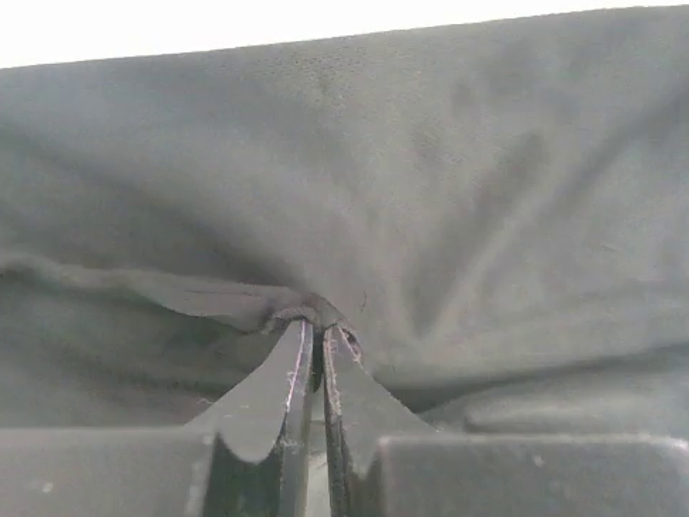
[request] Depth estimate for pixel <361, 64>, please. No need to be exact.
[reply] 7 inches
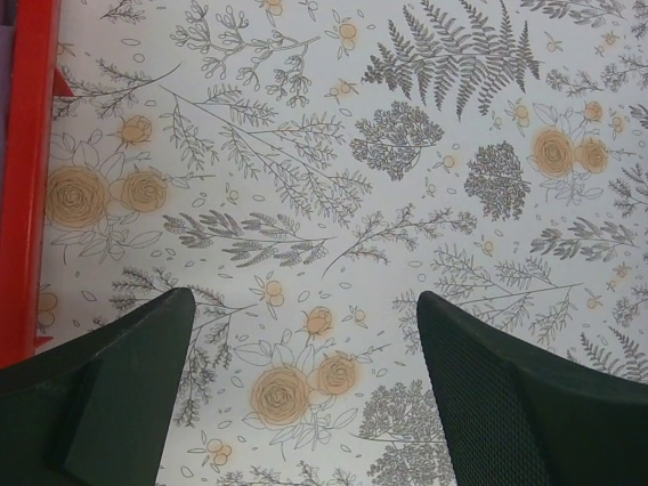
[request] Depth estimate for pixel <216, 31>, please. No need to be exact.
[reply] 12 inches
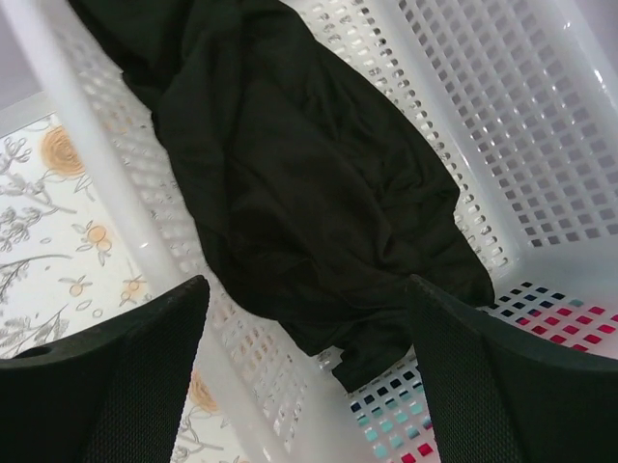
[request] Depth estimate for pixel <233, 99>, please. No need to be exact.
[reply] 9 inches
